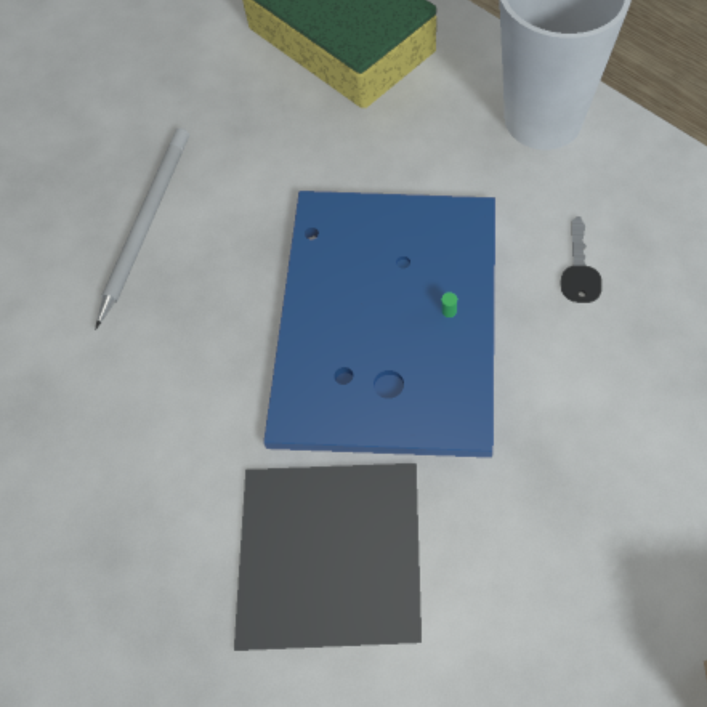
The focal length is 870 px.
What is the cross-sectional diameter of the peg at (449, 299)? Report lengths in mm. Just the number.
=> 8
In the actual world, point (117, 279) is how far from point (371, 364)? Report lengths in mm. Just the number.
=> 148
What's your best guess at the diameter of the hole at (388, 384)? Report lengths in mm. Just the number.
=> 16
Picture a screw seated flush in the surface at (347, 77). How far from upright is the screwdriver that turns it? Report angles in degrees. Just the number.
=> 89
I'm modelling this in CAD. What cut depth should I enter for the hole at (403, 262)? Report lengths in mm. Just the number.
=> 4
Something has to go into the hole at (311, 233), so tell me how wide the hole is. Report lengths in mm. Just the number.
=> 8
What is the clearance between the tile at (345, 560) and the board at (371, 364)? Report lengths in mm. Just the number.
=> 5
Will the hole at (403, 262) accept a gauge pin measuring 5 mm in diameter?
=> yep
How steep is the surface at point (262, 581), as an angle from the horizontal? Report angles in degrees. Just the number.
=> 0
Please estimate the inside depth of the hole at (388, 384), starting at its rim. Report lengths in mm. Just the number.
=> 6
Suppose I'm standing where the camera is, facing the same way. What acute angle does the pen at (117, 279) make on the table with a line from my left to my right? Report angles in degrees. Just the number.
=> 76
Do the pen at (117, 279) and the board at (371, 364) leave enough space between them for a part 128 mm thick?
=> nope
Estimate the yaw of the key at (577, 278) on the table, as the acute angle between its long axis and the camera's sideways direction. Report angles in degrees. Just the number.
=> 85
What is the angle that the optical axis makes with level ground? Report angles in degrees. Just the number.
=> 63
